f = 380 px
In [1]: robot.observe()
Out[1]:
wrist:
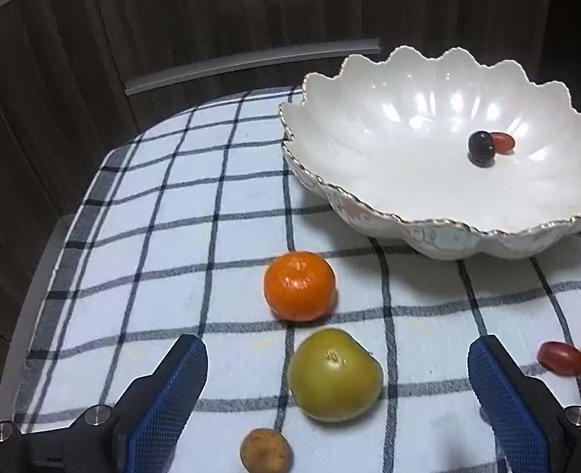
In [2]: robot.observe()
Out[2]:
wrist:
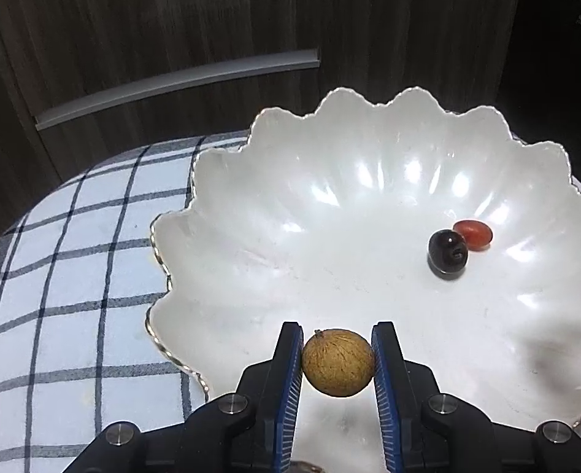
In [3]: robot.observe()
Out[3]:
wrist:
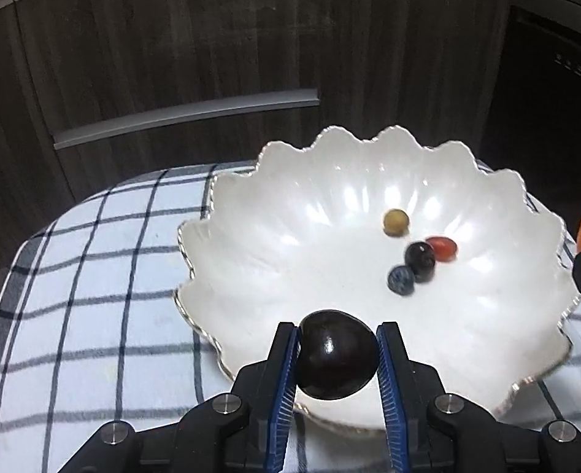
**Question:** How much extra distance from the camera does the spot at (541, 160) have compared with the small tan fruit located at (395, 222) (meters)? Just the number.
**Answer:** 0.299

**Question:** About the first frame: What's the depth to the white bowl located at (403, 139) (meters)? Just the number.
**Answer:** 0.350

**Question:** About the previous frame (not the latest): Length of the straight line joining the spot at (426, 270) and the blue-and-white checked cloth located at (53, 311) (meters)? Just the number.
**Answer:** 0.275

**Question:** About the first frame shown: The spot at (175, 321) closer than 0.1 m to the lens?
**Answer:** no

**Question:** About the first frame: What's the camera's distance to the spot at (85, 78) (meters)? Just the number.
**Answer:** 0.728

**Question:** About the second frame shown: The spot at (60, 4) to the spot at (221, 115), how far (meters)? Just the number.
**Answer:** 0.390

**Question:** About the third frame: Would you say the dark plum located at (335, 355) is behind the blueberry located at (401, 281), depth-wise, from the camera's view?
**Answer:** no

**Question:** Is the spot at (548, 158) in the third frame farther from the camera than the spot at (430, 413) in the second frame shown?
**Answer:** yes

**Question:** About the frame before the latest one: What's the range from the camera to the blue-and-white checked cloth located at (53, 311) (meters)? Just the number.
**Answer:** 0.244

